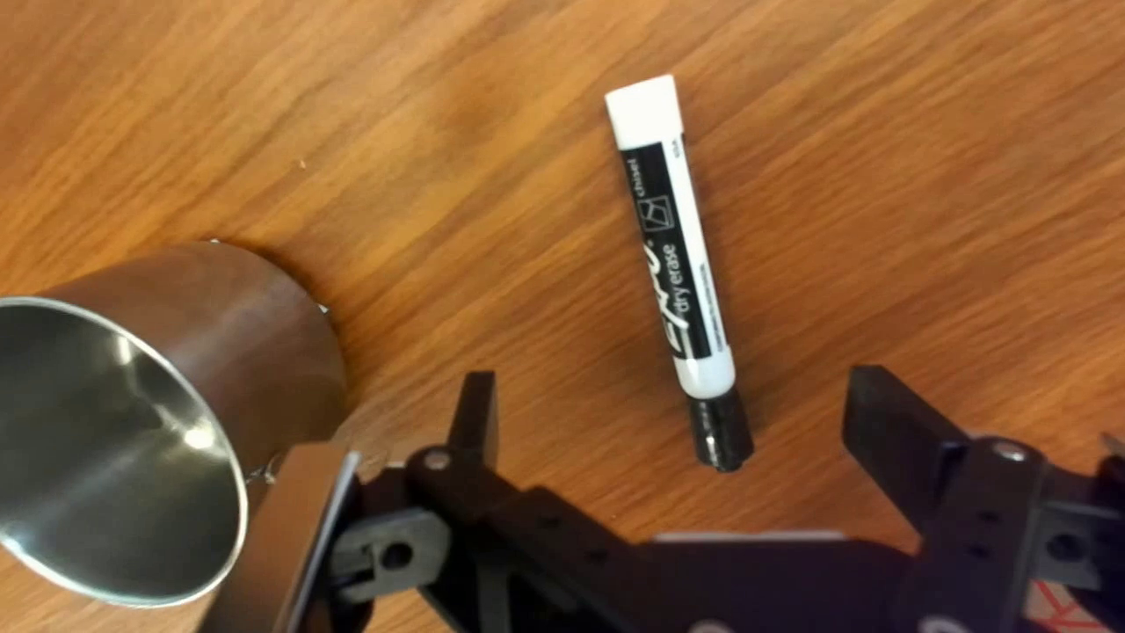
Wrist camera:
> I'm about to grab the marker. How wide is it?
~17 mm.
> Could you tell me how long the marker is in the real world?
~125 mm.
> what is distance of the marker to the camera
~178 mm.
